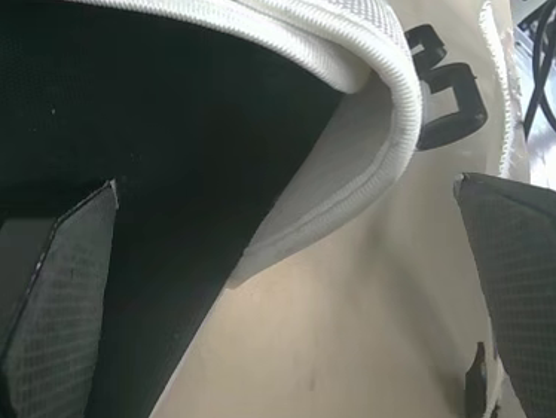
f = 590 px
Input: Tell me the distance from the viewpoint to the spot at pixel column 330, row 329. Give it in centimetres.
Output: 18.2 centimetres
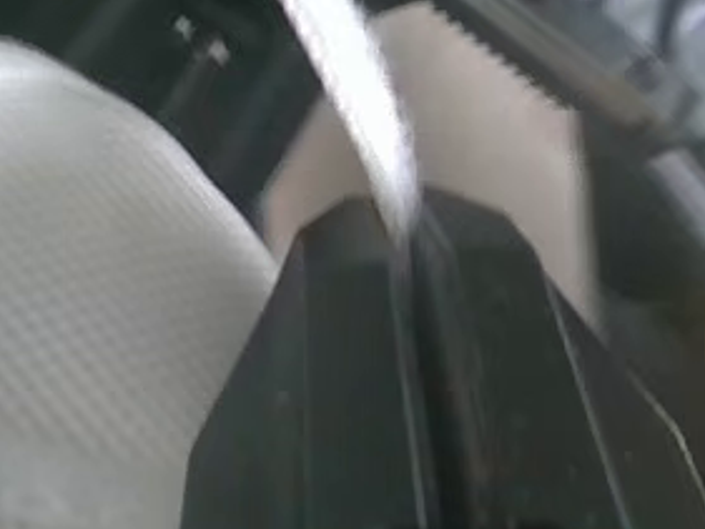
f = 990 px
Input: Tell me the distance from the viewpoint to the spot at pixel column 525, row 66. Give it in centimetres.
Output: 12.9 centimetres
